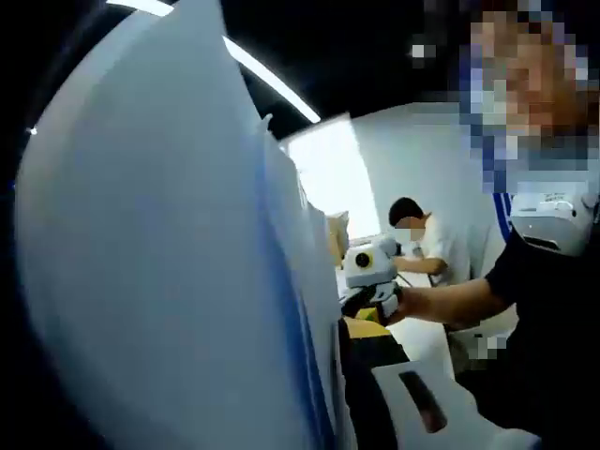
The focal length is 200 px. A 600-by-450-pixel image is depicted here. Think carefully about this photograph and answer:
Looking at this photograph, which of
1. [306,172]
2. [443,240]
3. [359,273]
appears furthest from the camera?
[306,172]

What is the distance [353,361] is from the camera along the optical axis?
64mm

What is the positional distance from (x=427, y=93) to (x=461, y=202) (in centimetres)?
145.7

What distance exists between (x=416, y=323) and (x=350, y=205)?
7.049 feet

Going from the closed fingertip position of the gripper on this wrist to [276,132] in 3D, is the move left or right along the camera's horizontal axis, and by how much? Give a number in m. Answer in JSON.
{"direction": "left", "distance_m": 0.681}

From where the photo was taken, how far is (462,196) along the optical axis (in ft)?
5.739

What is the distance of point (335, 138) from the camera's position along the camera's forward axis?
254.9cm

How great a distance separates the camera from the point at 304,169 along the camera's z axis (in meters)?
2.805

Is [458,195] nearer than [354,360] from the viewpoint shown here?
No

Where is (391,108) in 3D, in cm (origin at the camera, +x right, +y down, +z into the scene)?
(96.1, -151.0, 209.2)

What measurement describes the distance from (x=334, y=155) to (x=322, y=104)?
844 mm

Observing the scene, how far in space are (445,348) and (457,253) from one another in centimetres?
72.1

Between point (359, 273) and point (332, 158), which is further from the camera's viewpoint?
point (332, 158)

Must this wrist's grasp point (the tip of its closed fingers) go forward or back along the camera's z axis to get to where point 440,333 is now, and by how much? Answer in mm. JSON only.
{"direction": "forward", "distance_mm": 208}

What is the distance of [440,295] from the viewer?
29.1cm

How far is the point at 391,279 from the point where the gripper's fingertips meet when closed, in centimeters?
18.2

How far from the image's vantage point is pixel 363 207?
2414 millimetres

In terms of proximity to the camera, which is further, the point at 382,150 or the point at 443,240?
the point at 382,150

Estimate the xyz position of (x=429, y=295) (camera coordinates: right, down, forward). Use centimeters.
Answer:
(20.2, 12.6, 29.6)

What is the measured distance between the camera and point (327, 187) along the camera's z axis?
2.637 meters

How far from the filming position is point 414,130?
197.5 centimetres

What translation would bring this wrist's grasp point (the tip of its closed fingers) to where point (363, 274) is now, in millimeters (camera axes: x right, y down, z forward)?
(71, 21, 154)

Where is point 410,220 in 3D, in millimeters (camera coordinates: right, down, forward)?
(551, -29, 1077)

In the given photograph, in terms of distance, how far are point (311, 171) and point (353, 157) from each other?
64.5 cm

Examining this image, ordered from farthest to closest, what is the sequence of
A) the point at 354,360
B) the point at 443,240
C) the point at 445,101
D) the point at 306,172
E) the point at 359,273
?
1. the point at 306,172
2. the point at 445,101
3. the point at 443,240
4. the point at 359,273
5. the point at 354,360

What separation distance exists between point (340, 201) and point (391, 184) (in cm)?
70.1

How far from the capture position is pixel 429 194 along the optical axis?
195.3cm
